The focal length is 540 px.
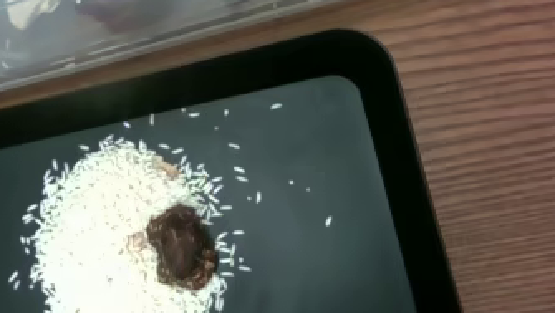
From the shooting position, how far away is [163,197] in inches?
11.49

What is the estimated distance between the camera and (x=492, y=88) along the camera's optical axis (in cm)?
30.6

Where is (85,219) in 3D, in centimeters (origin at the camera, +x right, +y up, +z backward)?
(-10.8, -3.6, -29.0)

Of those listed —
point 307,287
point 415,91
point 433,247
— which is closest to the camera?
point 433,247

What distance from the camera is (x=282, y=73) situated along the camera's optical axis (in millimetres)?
299

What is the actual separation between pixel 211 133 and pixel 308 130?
5.3 centimetres

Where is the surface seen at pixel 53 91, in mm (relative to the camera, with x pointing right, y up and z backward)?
(-134, 39, -306)

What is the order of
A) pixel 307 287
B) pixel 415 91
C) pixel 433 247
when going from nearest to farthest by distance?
pixel 433 247, pixel 307 287, pixel 415 91

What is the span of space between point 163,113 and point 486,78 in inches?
6.84

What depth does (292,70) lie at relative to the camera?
0.297 m

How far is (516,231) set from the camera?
0.292 meters

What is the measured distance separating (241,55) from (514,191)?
0.154m

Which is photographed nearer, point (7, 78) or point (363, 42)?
point (363, 42)

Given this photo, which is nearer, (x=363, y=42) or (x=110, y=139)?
(x=363, y=42)

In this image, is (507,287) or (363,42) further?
(507,287)

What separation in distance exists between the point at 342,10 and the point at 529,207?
5.52 inches

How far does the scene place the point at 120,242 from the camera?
28.7 cm

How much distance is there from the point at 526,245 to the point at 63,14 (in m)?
0.256

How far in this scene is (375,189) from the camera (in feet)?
0.966

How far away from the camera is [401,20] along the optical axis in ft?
1.027

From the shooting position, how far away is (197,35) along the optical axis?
0.306 metres

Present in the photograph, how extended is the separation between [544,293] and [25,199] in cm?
27.6

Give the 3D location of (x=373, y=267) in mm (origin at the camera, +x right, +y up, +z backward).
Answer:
(47, -56, -287)
